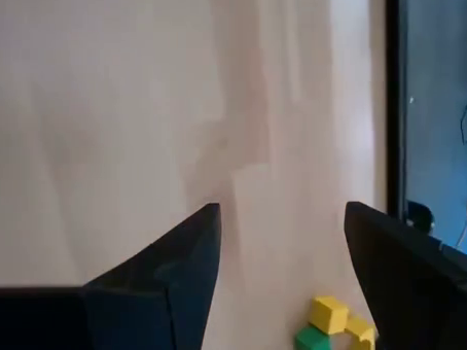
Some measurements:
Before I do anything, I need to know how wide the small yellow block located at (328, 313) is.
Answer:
Just about 4.2 cm.
